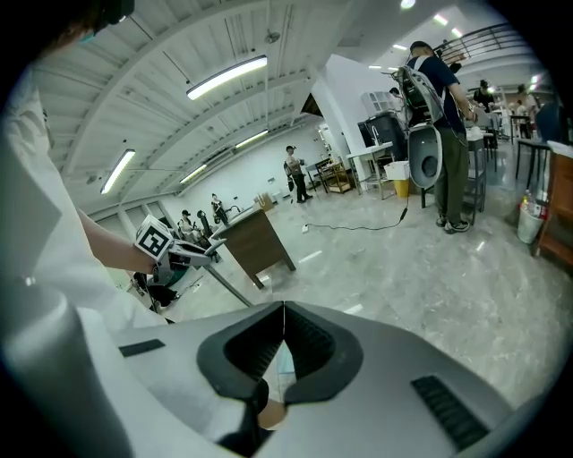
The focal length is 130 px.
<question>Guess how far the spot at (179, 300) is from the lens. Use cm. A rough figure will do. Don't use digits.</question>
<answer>One hundred ninety-six centimetres</answer>
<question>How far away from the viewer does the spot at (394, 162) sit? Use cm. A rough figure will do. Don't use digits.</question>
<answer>One hundred forty-seven centimetres</answer>
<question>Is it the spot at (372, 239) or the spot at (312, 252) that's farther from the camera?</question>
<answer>The spot at (312, 252)</answer>
